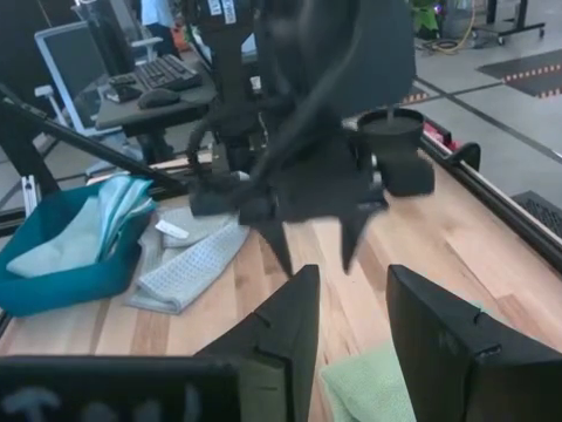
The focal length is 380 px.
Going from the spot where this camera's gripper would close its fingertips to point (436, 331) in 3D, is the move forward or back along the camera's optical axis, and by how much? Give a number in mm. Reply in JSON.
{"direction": "back", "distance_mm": 39}

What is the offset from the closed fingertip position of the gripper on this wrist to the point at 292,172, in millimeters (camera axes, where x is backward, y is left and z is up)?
(-118, 14, 42)

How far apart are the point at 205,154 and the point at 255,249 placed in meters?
0.41

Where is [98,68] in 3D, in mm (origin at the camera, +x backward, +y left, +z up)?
(-2507, 1145, 900)

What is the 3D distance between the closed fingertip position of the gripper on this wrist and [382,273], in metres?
0.41

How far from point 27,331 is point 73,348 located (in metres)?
0.09

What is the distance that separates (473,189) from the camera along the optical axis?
0.60 m

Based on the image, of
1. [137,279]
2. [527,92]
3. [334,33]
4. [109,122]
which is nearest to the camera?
[334,33]

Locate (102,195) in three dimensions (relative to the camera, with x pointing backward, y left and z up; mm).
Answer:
(-663, 297, 26)

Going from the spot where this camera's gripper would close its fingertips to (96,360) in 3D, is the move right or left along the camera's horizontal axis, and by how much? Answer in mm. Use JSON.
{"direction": "left", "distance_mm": 38}

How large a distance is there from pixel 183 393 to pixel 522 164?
100.95 inches

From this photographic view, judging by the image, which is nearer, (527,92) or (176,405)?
(176,405)

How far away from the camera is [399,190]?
0.28m

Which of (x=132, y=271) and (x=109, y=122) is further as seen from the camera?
(x=109, y=122)

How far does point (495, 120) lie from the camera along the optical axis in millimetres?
2656

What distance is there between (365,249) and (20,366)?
52.9 centimetres

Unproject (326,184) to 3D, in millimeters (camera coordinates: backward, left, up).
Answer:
(-226, -27, 16)

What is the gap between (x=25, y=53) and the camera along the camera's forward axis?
8.580ft

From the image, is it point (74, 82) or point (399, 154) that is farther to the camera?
point (74, 82)

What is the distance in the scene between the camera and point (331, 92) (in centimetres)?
18.6

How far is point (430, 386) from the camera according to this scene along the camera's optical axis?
0.07m

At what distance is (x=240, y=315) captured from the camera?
489 millimetres

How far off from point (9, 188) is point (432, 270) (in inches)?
135.90

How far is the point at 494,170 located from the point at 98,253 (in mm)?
2199

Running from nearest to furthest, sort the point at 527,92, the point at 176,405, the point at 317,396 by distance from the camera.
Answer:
the point at 176,405 → the point at 317,396 → the point at 527,92

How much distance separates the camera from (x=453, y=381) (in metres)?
0.06

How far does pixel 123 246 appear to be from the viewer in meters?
0.59
